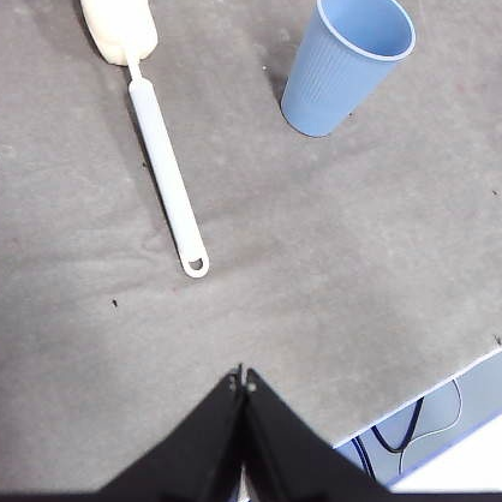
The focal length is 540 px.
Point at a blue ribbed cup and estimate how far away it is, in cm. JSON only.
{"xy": [335, 47], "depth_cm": 39.9}
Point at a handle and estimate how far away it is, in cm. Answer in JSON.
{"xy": [191, 249], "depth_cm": 39.4}
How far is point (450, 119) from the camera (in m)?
0.56
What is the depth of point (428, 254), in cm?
47.7
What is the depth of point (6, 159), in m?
0.39
